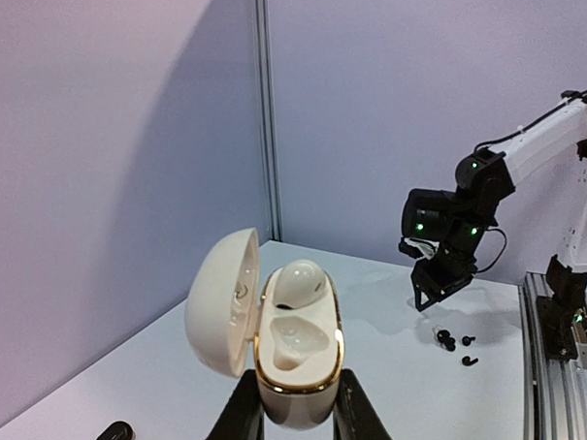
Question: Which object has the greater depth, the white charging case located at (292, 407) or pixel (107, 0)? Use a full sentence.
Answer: Of the two, the white charging case located at (292, 407) and pixel (107, 0), the farther is pixel (107, 0).

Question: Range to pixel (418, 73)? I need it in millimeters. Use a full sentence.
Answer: The distance from the camera to pixel (418, 73) is 675 millimeters.

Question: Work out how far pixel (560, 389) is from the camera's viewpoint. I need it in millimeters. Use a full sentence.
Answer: The distance between the camera and pixel (560, 389) comes out to 368 millimeters.

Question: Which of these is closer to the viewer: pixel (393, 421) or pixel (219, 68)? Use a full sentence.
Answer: Of pixel (393, 421) and pixel (219, 68), the one in front from the camera's view is pixel (393, 421).

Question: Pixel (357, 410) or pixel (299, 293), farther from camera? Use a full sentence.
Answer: Between pixel (357, 410) and pixel (299, 293), the greater distance from the camera belongs to pixel (299, 293).

